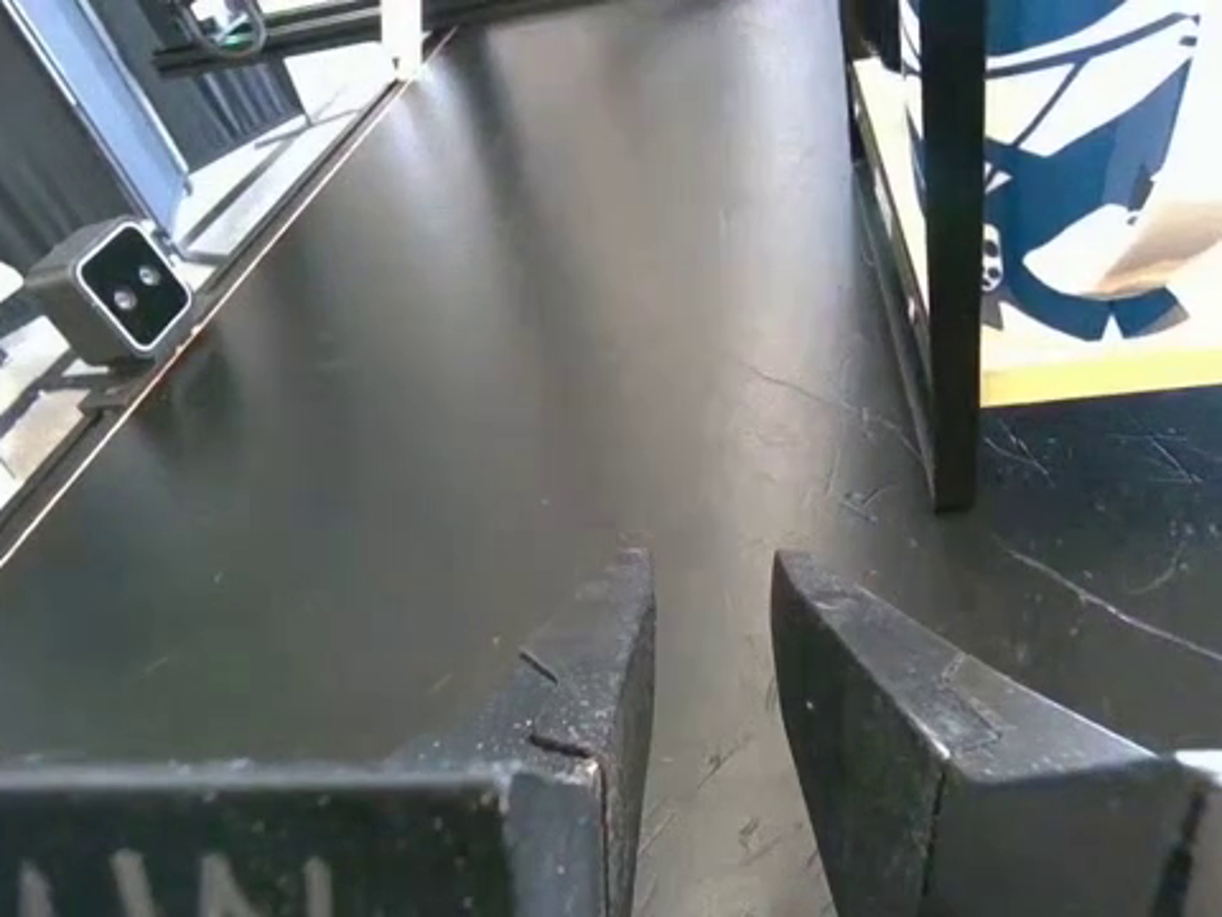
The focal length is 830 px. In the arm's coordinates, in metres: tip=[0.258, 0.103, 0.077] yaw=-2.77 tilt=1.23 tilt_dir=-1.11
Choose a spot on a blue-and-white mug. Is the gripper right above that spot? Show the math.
Blue-and-white mug: at (1151, 92)
Where the gripper would land: (800, 866)
Offset right in the image ≈ 0.082 m
Offset up in the image ≈ 0.079 m
Image right, in the arm's axes = (cos(yaw), sin(yaw)) = (cos(-2.77), sin(-2.77)) = (-0.932, -0.363)
Image up, in the arm's axes = (-sin(yaw), cos(yaw)) = (0.363, -0.932)
Move = offset right * image right + offset up * image up = 0.082 * (-0.932, -0.363) + 0.079 * (0.363, -0.932) = (-0.048, -0.103) m
Goal = tip + move = (0.258, 0.103) + (-0.048, -0.103) = (0.210, 0.000) m
Distance to move = sqrt((-0.048)^2 + (-0.103)^2) = 0.114 m
Lined up (within 0.02 m)? 0.114 >= 0.02, so no
